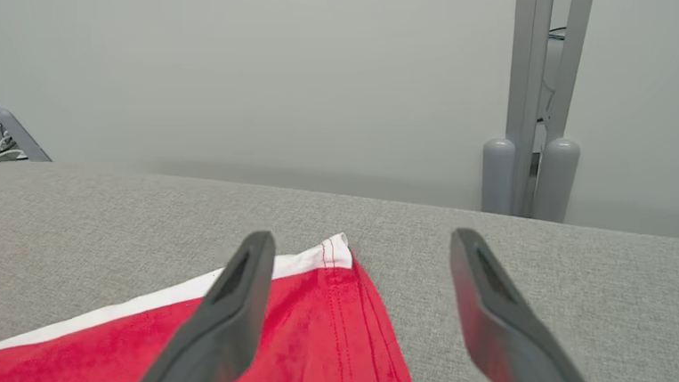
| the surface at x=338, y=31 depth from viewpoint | 20.2 inches |
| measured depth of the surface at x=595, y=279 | 9.7 inches |
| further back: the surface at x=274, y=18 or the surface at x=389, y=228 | the surface at x=274, y=18 |
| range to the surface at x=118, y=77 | 27.6 inches |
